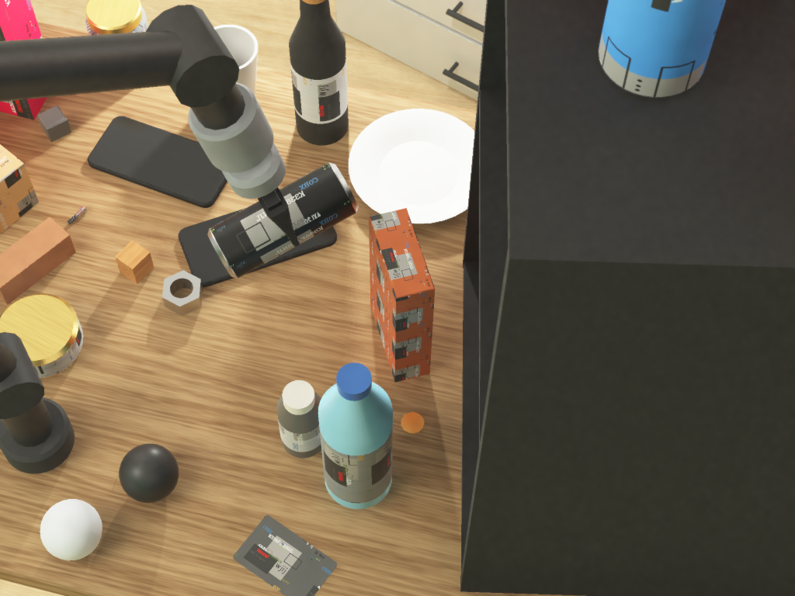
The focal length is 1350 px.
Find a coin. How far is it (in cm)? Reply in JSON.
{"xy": [412, 423], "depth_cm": 135.5}
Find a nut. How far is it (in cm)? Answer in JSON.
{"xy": [178, 284], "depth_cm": 142.6}
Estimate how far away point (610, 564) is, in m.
1.19
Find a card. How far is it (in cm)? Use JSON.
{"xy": [284, 559], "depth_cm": 128.3}
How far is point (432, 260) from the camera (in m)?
1.46
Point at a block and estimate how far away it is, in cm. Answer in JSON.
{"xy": [134, 261], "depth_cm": 141.6}
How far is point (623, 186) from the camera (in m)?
0.79
